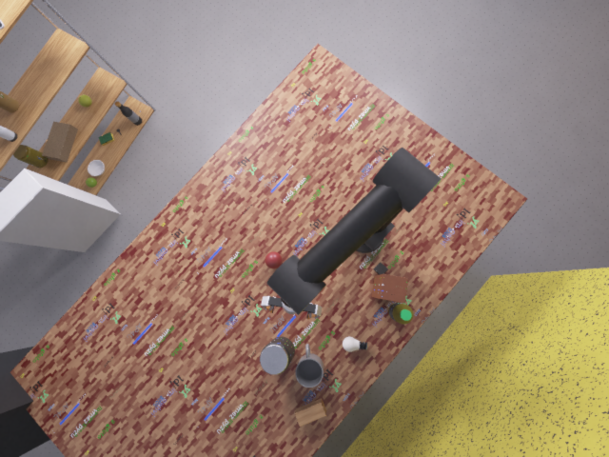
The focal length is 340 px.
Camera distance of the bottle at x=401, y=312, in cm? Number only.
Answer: 98.5
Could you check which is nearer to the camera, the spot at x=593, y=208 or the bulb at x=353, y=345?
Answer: bulb at x=353, y=345
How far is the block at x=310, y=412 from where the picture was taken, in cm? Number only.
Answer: 104.1
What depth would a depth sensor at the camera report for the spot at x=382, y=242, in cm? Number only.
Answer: 111.8
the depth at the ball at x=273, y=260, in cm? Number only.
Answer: 111.4
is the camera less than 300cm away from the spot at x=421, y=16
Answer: Yes
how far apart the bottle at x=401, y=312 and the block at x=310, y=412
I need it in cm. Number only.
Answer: 41.2
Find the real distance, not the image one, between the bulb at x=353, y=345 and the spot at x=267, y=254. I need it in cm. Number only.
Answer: 39.3
